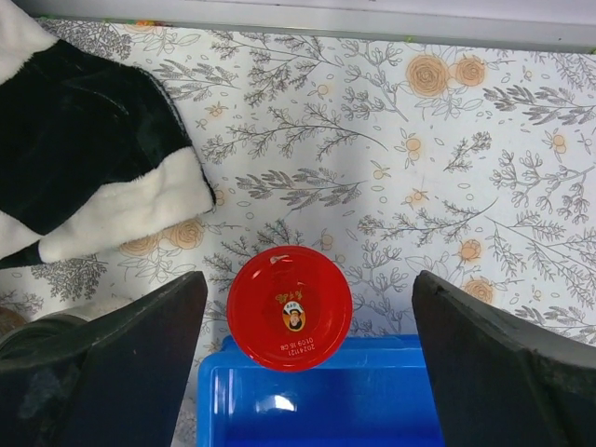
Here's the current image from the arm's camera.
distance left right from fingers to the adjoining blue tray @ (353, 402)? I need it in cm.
3.8 centimeters right, roughly.
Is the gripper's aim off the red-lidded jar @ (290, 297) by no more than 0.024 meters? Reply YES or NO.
NO
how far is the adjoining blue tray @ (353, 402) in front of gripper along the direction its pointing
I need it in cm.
Roughly 2.3 centimeters.
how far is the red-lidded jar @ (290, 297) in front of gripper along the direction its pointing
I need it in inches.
1.0 inches in the pointing direction.
